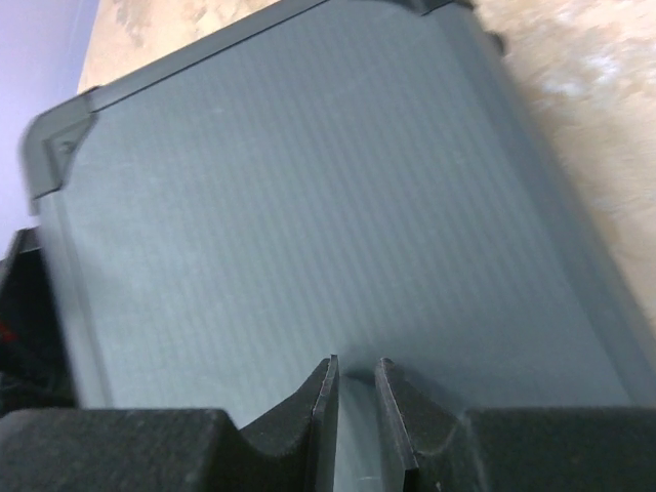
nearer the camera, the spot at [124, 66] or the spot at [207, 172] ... spot at [207, 172]
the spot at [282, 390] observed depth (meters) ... 0.158
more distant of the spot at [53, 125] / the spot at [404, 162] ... spot at [53, 125]
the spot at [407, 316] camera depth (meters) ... 0.151
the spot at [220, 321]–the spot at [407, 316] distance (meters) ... 0.070
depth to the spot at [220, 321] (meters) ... 0.169
